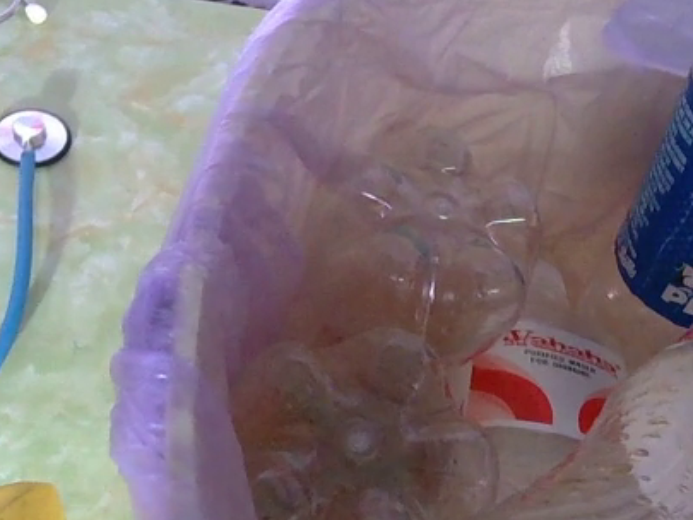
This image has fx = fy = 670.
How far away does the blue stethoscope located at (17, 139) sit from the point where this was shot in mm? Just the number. 428
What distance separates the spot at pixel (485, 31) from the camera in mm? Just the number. 178
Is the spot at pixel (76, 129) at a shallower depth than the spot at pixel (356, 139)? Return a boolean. False
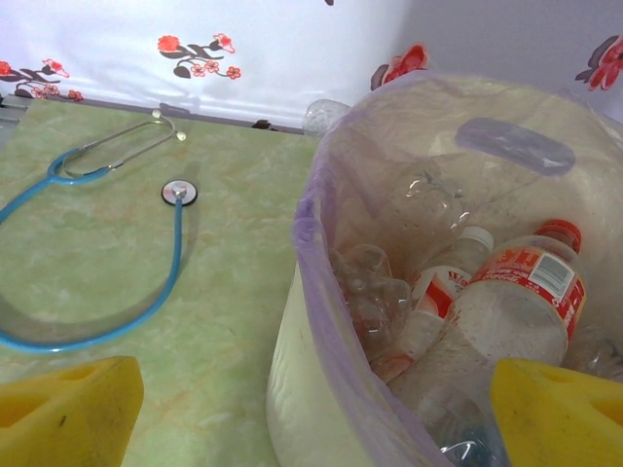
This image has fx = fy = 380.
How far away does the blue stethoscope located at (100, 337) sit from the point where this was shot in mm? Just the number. 377
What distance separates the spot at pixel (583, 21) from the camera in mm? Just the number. 535
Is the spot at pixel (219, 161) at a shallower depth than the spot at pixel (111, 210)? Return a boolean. False
